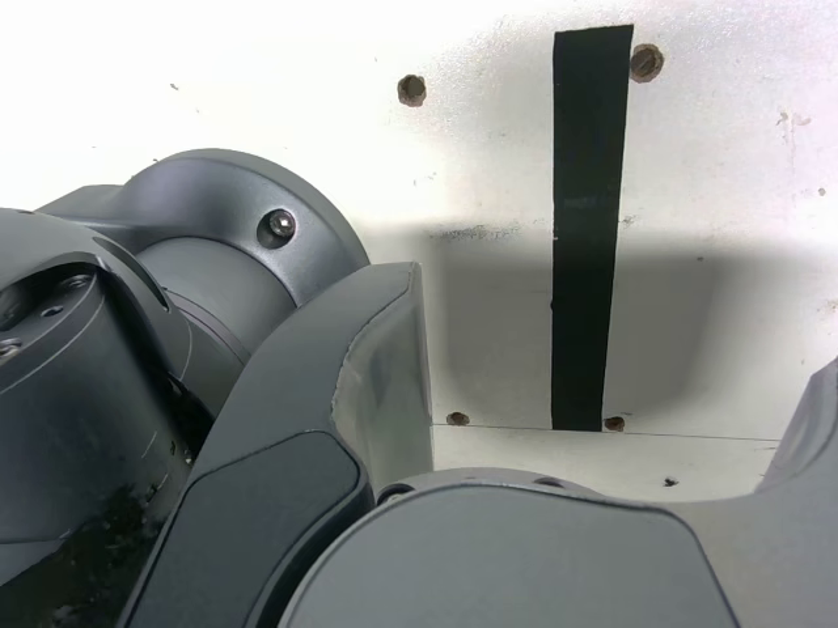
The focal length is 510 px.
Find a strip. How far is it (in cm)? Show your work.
Pixel: (585, 236)
Opposite edges: (552, 224), (616, 229)
Apparent size = √((616 − 552)² + (229 − 224)²) = 64 px
Physical size ≈ 2.0 cm
Distance = focal length × physical size / apparent size = 510 × 2.0 / 64 = 15.9 cm
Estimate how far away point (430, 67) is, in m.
0.146
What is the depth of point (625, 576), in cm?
5.0
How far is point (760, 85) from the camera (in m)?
0.134
